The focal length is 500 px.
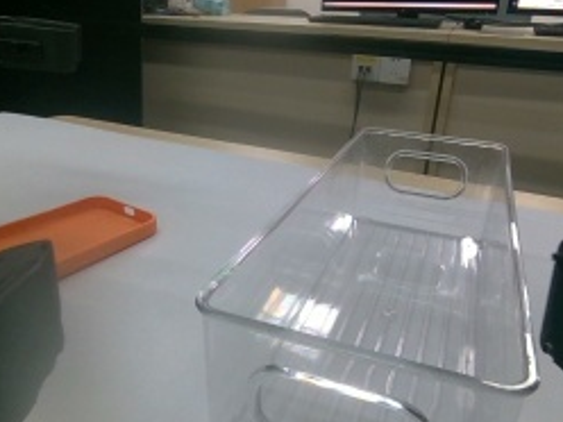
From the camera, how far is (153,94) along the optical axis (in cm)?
183.3

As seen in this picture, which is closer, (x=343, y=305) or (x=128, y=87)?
(x=343, y=305)

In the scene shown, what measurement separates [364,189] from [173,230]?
0.490 ft

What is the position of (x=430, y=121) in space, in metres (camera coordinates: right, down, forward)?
(0.444, -0.269, 1.512)

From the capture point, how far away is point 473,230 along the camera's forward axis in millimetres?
367

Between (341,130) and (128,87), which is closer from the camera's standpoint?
(128,87)

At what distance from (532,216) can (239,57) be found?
137.8 centimetres

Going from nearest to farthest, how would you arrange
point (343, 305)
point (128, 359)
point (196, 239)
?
1. point (128, 359)
2. point (343, 305)
3. point (196, 239)

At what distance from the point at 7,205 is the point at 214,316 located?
12.50 inches

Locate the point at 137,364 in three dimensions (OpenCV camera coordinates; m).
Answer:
(-0.069, 0.073, 0.231)

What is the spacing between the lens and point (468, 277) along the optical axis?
12.50 inches

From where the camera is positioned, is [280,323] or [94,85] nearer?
[280,323]

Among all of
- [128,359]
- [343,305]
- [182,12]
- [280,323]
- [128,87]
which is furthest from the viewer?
[182,12]

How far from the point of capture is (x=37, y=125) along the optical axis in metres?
0.614

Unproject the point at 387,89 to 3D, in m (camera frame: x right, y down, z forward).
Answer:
(0.315, -0.366, 1.513)

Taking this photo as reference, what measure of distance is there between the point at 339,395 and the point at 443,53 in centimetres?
112.9

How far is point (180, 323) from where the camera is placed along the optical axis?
26.1 centimetres

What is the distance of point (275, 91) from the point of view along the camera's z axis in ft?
5.385

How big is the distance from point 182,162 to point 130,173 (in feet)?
0.194

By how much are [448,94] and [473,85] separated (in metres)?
0.070

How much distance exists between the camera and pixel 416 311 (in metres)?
0.282

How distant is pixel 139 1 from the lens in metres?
1.338

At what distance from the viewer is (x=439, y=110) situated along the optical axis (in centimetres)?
149.9
